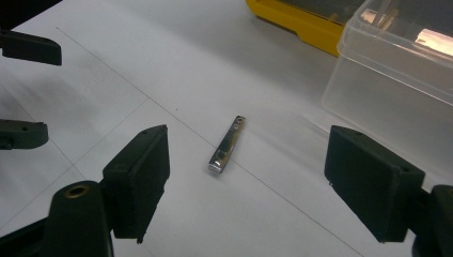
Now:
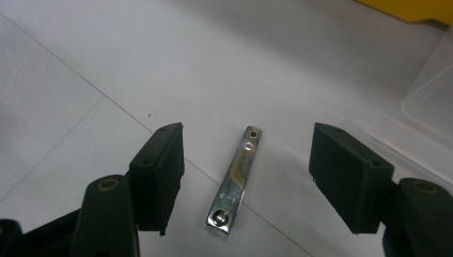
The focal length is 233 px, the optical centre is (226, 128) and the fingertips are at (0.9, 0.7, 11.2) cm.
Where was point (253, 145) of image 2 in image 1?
[239, 125]
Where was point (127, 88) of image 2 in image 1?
[163, 93]
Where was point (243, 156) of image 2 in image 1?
[233, 132]
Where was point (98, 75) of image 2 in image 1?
[145, 85]
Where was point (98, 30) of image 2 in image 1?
[146, 58]
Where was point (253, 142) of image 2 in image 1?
[239, 124]
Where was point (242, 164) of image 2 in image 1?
[232, 136]
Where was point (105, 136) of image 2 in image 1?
[148, 121]
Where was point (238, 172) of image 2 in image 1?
[229, 139]
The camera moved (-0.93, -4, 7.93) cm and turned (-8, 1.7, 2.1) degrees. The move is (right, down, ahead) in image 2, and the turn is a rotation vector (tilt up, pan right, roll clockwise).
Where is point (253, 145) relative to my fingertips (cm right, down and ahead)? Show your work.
In image 1: (239, 125)
Lens distortion: small
Without the rotation = (239, 125) rotated by (8, -1.7, -2.1) degrees = (231, 92)
Shift in y = 92 - 145 = -53 px
Pixels from centre = 92 - 128 = -36 px
Depth = (focal length × move down - pixels from centre × move ahead) / shift = (233 × (-4) - (-36) × 7.93) / (-53) = (-932 - (-285.48)) / (-53) = -646.52 / (-53) = 12.2 cm
Right of the camera = (x - centre x) × depth / focal length = (253 - 226) × 12.2 / 233 = 1.4 cm
Down from the camera = (y - centre y) × depth / focal length = (145 - 128) × 12.2 / 233 = 0.9 cm
Offset = (right, down, depth) - fingertips = (1.4, 0.9, 12.2) - (0.9, 0.7, 11.2) = (0.5, 0.2, 1.0) cm
Would the fingertips close on that exact spot? maybe
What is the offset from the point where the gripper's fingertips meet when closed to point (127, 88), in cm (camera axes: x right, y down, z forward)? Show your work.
In image 1: (163, 93)
Lens distortion: small
Without the rotation = (163, 93) rotated by (8, -1.7, -2.1) degrees = (152, 61)
Shift in y = 61 - 88 = -27 px
Pixels from centre = 61 - 128 = -67 px
Depth = (focal length × move down - pixels from centre × move ahead) / shift = (233 × (-4) - (-67) × 7.93) / (-27) = (-932 - (-531.31)) / (-27) = -400.69 / (-27) = 14.8 cm
Right of the camera = (x - centre x) × depth / focal length = (127 - 226) × 14.8 / 233 = -6.3 cm
Down from the camera = (y - centre y) × depth / focal length = (88 - 128) × 14.8 / 233 = -2.5 cm
Offset = (right, down, depth) - fingertips = (-6.3, -2.5, 14.8) - (0.9, 0.7, 11.2) = (-7.2, -3.2, 3.6) cm
Would the fingertips close on that exact spot? no
